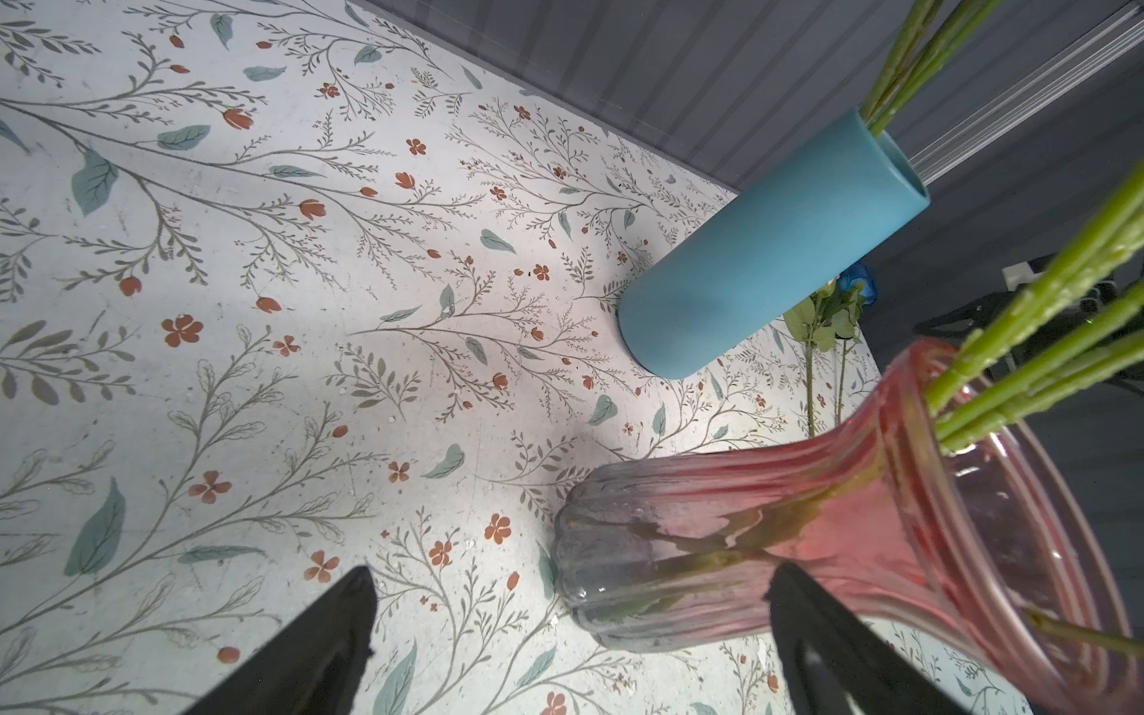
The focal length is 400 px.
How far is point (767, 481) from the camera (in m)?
0.160
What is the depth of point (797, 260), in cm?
25.8
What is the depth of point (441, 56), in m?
0.401
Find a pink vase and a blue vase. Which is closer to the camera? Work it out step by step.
Pink vase: pixel (939, 542), depth ≈ 9.5 cm
Blue vase: pixel (843, 192), depth ≈ 22.8 cm
Compare the depths: 9.5 < 22.8
Closer: pink vase
